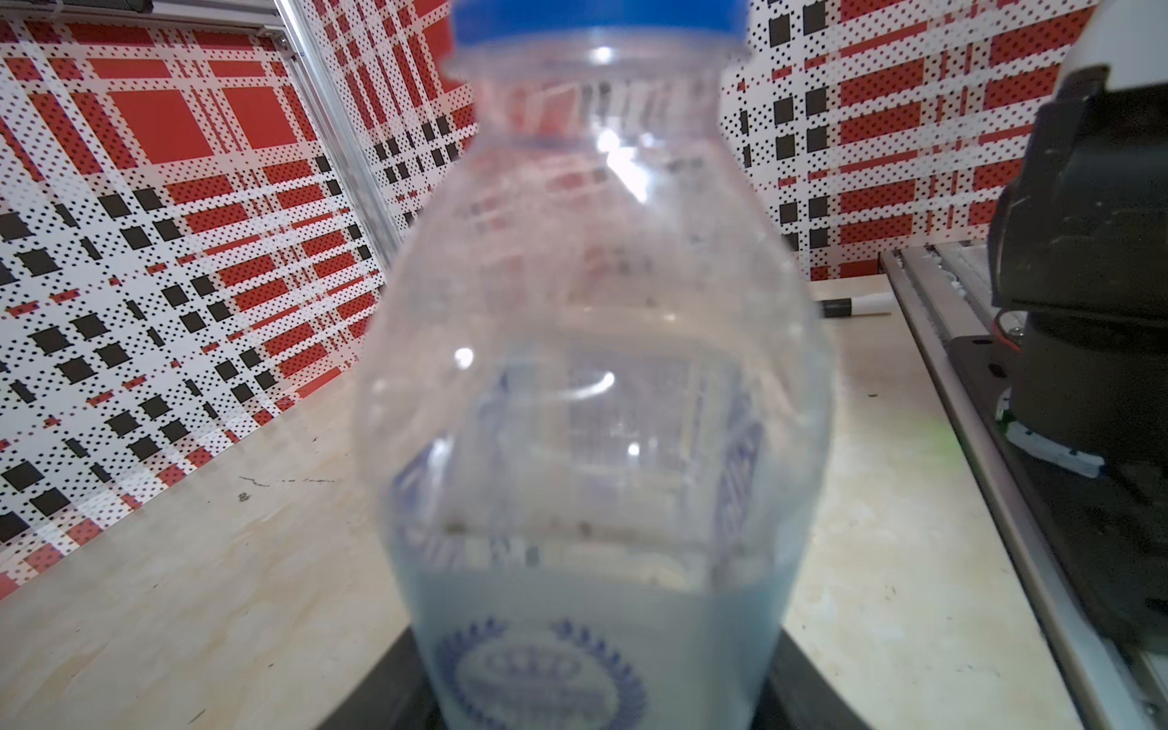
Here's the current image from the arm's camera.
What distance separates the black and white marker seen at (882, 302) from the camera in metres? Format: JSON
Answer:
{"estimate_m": 0.355}
